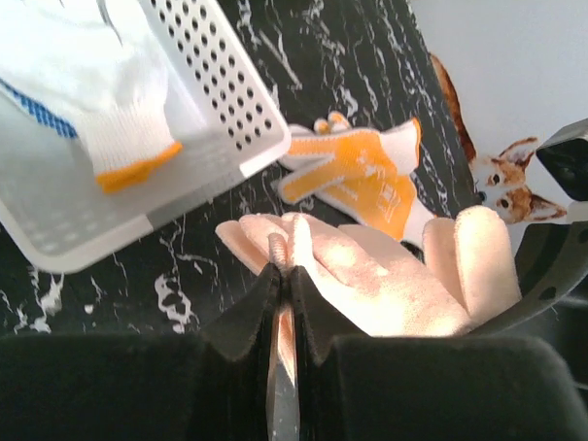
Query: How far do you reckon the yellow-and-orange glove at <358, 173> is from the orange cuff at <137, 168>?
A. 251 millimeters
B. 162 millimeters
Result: A
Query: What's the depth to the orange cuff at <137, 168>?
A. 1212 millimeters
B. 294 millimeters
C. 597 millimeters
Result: B
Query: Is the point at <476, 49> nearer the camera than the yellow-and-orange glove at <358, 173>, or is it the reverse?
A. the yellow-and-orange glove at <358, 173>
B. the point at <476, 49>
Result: A
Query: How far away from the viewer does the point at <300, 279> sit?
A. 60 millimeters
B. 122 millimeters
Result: B
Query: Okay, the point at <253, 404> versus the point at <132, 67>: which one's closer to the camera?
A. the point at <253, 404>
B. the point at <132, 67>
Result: A
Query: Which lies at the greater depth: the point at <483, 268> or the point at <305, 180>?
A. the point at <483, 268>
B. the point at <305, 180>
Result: B
